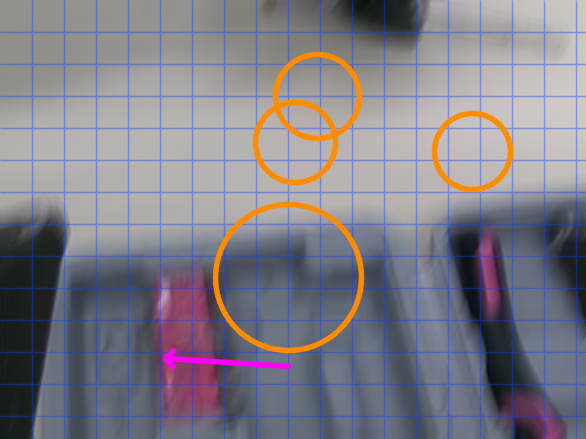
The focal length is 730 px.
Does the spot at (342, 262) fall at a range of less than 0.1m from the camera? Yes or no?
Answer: No
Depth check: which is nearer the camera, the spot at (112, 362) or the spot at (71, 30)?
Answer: The spot at (112, 362)
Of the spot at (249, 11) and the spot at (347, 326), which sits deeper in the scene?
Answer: The spot at (249, 11)
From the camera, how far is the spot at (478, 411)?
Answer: About 0.222m
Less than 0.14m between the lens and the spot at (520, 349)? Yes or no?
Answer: No
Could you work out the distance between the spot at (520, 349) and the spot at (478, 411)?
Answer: About 0.028m
